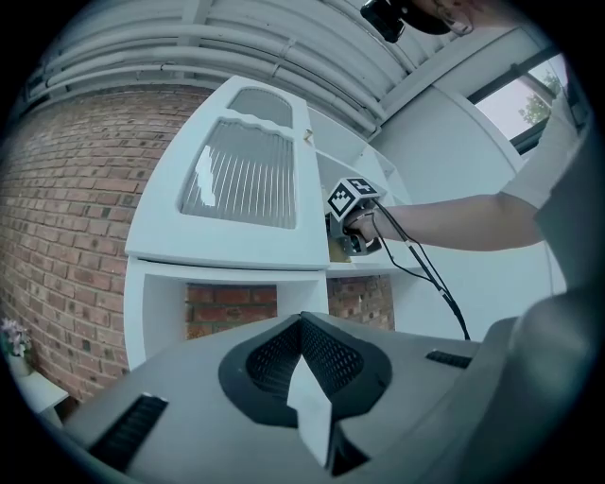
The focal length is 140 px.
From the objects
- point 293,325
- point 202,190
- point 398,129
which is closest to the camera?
point 293,325

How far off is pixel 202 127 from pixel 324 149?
61.7 cm

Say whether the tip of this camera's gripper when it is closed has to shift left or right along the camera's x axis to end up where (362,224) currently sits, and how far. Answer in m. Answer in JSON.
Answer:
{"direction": "right", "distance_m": 0.111}

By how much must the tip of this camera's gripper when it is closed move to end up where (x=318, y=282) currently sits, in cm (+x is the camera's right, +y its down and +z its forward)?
(1.8, 1.6, 13.2)

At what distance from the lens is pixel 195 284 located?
1.223ft

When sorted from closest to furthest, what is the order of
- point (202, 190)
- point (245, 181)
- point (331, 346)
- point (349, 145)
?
point (331, 346)
point (202, 190)
point (245, 181)
point (349, 145)

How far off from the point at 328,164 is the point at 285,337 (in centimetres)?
44.9

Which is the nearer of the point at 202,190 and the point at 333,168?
the point at 202,190

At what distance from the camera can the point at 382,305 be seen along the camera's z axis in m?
0.796

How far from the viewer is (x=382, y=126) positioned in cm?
116.1

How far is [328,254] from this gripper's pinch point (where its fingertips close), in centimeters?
14.4

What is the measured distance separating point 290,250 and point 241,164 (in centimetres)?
17.8

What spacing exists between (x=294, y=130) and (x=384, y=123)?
1556mm

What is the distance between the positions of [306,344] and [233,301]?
41.5 centimetres

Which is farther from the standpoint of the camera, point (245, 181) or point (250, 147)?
point (250, 147)

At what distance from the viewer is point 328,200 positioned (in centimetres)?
29.7

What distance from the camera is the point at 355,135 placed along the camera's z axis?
588 millimetres

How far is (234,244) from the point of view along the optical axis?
17.8cm

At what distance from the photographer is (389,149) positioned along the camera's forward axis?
3.612 ft

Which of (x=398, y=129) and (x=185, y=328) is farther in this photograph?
(x=398, y=129)

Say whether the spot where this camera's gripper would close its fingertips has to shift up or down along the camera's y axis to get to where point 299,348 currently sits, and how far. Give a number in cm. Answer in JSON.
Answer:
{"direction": "down", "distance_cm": 3.1}

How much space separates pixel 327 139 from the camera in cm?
60.7

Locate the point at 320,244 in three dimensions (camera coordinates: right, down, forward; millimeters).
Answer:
(30, 4, 245)

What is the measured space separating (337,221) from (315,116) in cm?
54.4

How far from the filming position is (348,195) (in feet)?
0.846

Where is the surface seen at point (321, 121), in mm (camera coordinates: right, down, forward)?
(82, -536, 519)

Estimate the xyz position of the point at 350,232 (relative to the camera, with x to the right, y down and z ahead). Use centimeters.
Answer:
(9.8, -2.1, 28.8)
